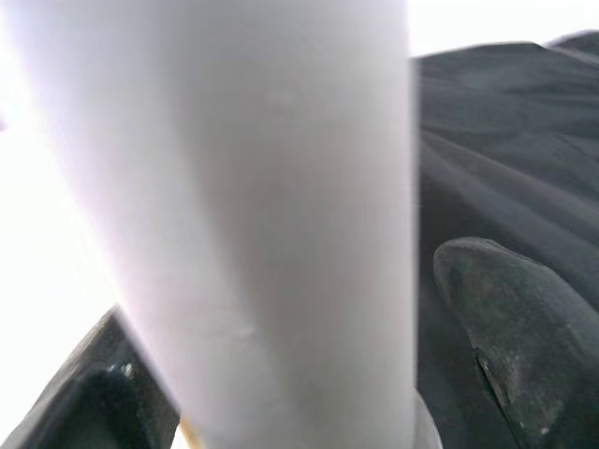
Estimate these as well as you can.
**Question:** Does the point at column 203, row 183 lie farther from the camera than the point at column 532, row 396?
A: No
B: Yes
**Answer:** B

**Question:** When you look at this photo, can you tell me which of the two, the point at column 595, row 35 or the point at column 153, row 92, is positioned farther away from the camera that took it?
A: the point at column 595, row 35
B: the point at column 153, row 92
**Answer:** A

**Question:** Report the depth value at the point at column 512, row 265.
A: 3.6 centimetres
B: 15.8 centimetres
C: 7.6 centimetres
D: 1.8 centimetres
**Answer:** C

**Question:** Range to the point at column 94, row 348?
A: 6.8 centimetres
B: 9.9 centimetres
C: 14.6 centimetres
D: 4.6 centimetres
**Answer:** A

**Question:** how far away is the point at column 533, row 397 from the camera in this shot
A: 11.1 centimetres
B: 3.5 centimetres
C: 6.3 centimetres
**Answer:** C

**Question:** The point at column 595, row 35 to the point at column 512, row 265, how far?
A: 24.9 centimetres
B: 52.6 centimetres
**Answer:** B

